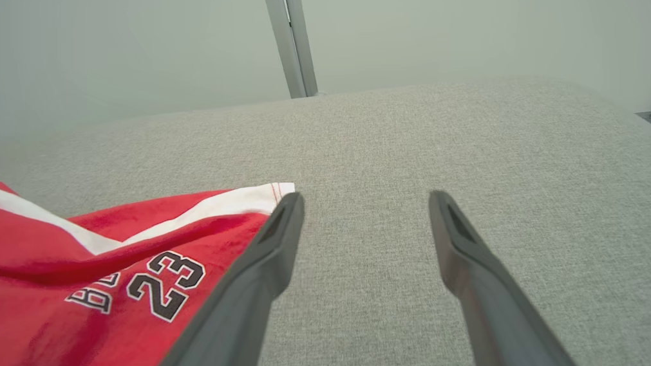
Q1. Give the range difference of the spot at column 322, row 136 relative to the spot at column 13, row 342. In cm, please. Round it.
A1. Roughly 17 cm farther from the camera.

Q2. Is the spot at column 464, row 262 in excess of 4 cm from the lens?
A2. yes

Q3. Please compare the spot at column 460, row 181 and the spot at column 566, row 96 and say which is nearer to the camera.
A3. Looks like the spot at column 460, row 181.

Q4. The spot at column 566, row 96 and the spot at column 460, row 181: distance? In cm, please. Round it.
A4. About 22 cm, straight-line.

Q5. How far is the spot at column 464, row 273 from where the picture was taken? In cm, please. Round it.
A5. The camera is 7 cm from the spot at column 464, row 273.

